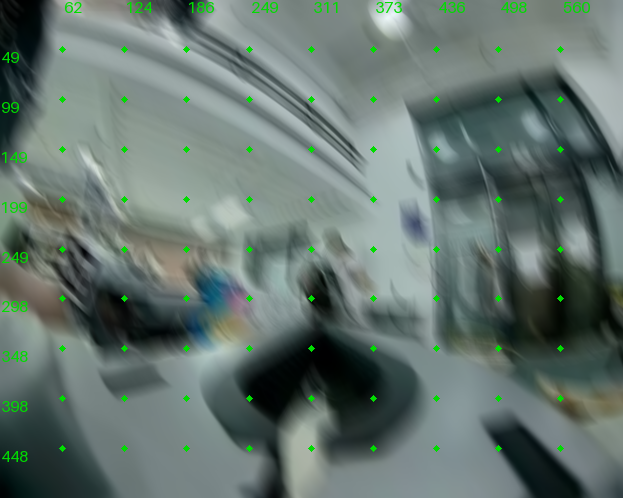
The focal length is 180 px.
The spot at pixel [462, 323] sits 6.4 feet from the camera.
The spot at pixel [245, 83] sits 4.3 feet from the camera.
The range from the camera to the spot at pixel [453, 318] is 6.7 feet.
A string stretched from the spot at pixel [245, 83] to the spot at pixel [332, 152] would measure 4.5 feet.
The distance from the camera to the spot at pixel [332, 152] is 7.2 feet.
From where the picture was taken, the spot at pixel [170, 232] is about 15.5 feet away.
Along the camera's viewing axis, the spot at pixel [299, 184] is 9.4 feet out.
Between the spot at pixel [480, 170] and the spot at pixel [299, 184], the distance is 9.8 feet.
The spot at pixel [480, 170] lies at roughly 6.4 feet from the camera.
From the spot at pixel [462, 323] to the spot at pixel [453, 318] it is 0.5 feet.
